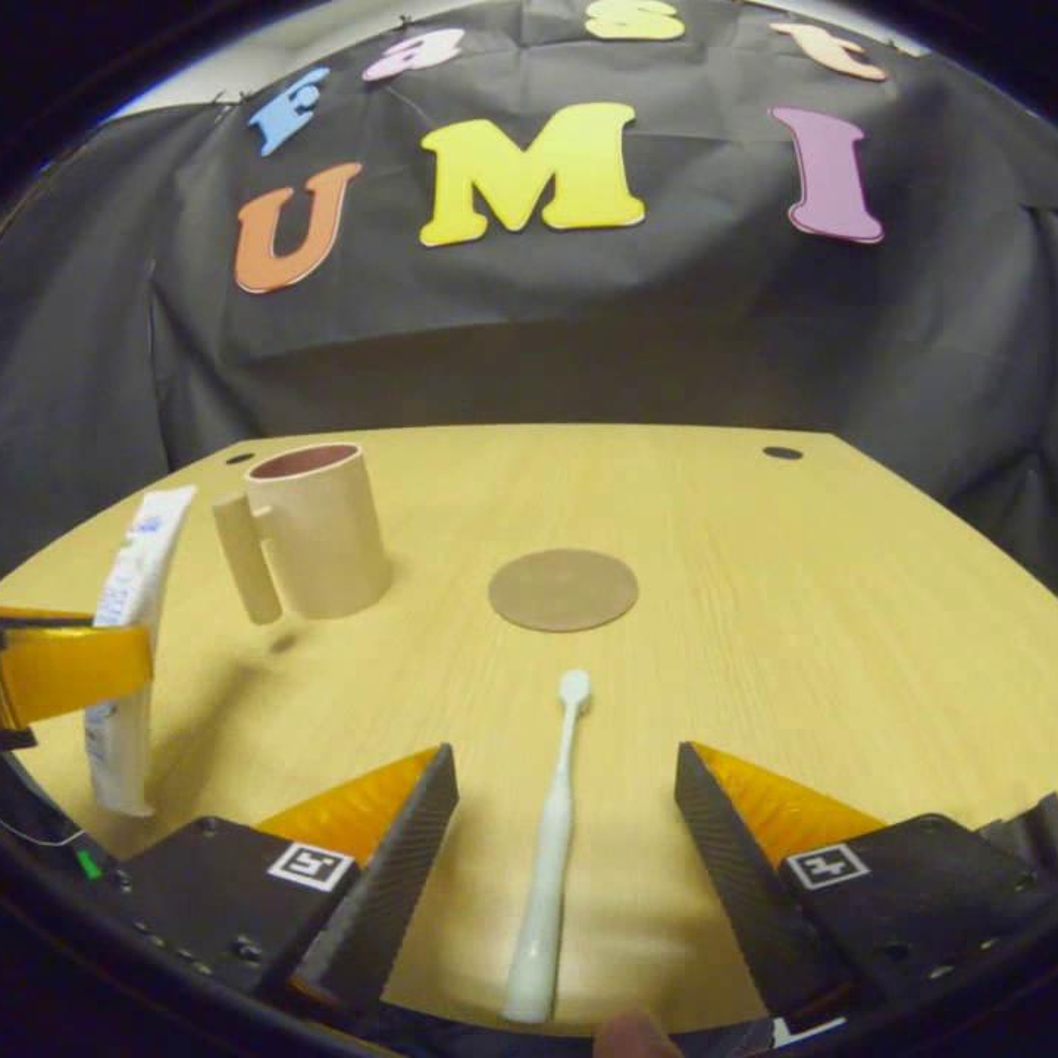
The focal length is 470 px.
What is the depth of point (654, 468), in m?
0.49
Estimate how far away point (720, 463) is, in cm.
50.1
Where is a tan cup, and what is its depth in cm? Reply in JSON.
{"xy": [303, 512], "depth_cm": 21.8}
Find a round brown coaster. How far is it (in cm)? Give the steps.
Location: (563, 589)
Opposite edges: (490, 590), (637, 590)
Span in pixels = 637 - 490 = 147 px
True span: about 8.9 cm
Distance from the camera = focal length * true span / span in pixels = 470 * 8.9 / 147 = 28.5 cm
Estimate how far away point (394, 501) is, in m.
0.43
